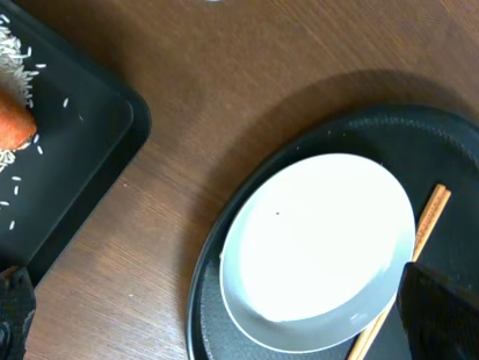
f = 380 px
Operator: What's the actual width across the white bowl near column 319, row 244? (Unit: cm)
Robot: ~19.0 cm
